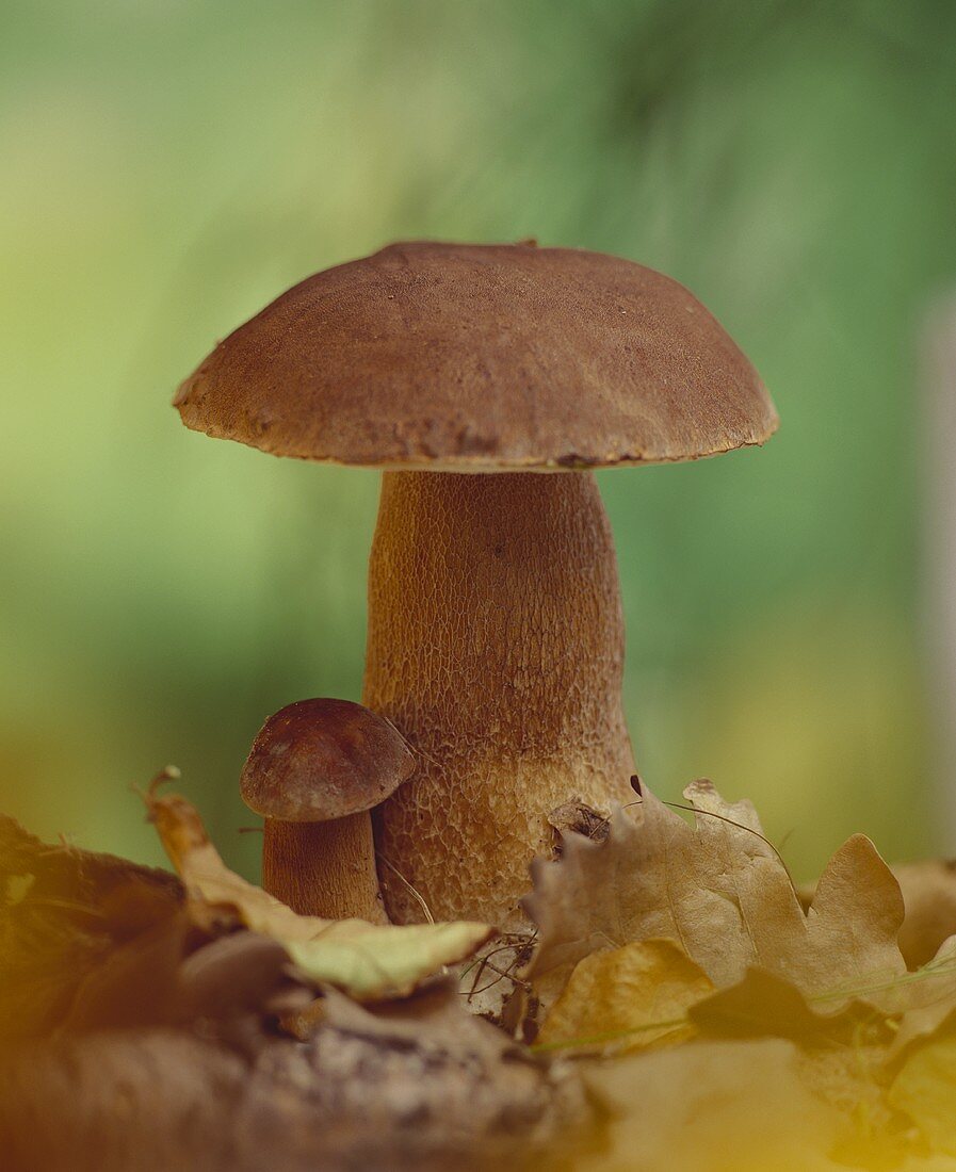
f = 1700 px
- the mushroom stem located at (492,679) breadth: 5.0 cm
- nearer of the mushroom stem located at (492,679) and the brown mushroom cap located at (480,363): The brown mushroom cap
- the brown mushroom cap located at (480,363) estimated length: 9.5 cm
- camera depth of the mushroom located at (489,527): 33.3 cm
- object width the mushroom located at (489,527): 10.9 cm
